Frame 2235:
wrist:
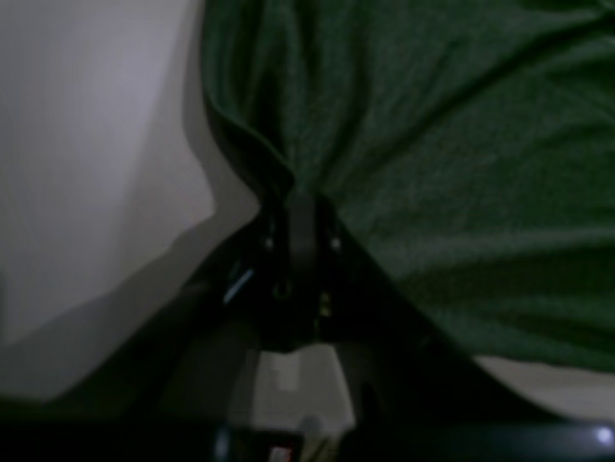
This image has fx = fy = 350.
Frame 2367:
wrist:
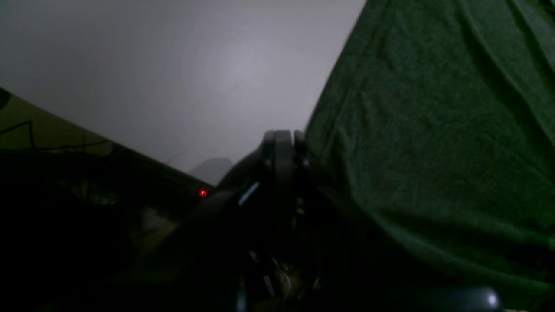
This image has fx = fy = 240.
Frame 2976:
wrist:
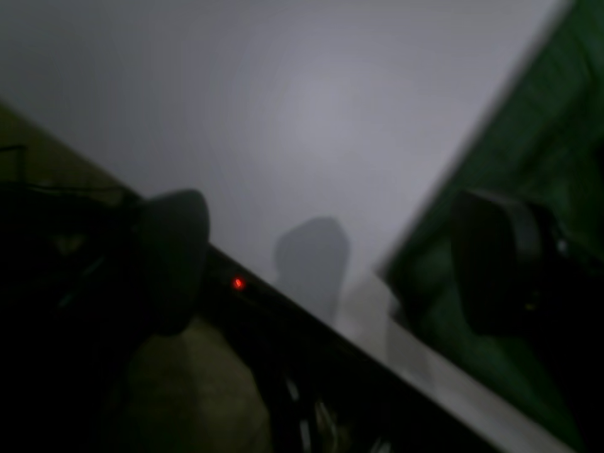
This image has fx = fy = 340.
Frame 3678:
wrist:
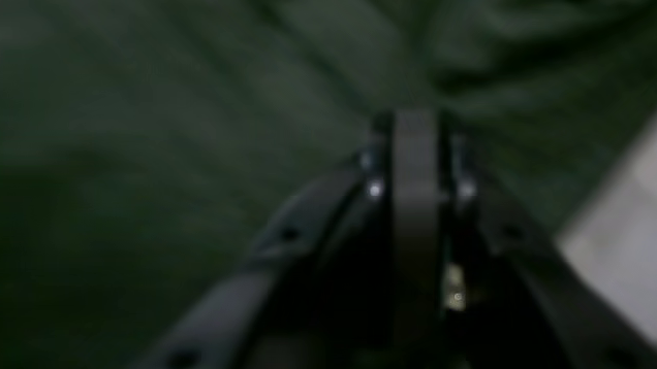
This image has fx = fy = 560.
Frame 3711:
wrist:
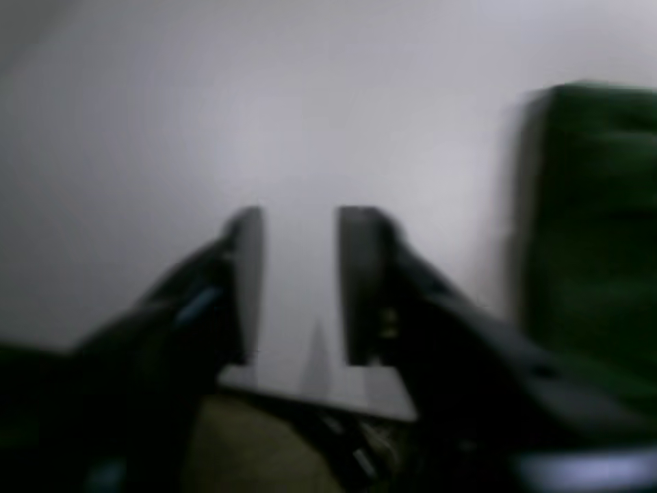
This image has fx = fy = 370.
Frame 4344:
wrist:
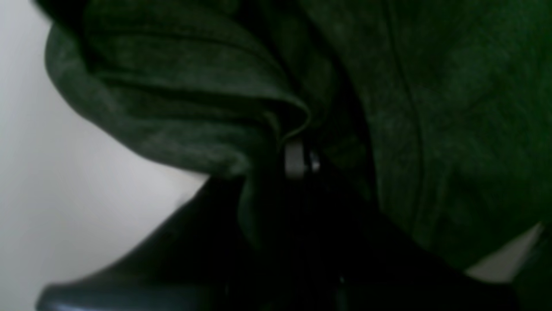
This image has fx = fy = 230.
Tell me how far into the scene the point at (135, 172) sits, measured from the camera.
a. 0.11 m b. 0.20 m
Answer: a. 0.11 m
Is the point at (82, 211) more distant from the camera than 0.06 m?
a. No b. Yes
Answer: b. Yes
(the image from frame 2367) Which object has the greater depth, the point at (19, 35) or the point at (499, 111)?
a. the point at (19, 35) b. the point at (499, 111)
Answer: b. the point at (499, 111)
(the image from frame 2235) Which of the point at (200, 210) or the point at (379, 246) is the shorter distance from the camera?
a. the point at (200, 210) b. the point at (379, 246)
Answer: a. the point at (200, 210)
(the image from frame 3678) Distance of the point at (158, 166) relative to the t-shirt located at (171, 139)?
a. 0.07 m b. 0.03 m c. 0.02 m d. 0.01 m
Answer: d. 0.01 m
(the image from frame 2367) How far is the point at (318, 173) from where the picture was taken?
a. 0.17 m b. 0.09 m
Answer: b. 0.09 m
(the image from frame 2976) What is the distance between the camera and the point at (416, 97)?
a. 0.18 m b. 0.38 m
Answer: a. 0.18 m
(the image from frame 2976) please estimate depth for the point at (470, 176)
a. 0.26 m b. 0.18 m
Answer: b. 0.18 m
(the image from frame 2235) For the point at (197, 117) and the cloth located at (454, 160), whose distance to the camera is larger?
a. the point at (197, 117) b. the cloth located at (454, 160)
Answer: b. the cloth located at (454, 160)
